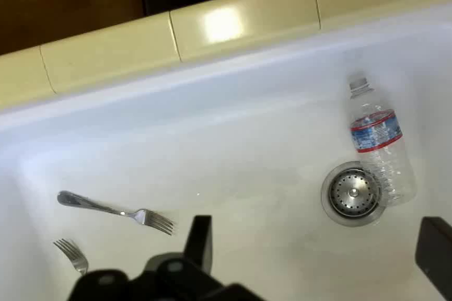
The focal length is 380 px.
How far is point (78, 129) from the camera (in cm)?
61.1
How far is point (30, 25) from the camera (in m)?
1.607
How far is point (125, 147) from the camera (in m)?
0.627
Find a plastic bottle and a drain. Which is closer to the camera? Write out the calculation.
Plastic bottle: at (375, 128), depth ≈ 55.0 cm
Drain: at (350, 187), depth ≈ 63.0 cm
Comparison: 55.0 < 63.0
Closer to the camera: plastic bottle
